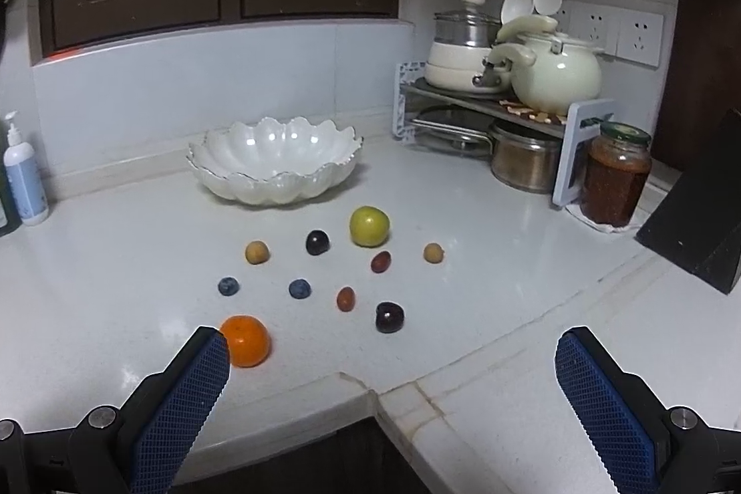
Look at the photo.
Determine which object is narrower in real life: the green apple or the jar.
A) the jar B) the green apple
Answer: B
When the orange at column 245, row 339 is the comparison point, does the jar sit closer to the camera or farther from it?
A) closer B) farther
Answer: B
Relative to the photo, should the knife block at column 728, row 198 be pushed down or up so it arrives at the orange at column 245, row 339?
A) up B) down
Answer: B
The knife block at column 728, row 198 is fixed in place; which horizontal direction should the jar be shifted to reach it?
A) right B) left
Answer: A
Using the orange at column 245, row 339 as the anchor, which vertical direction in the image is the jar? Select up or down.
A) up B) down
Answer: A
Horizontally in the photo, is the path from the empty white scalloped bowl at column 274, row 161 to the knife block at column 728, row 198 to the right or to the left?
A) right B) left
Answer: A
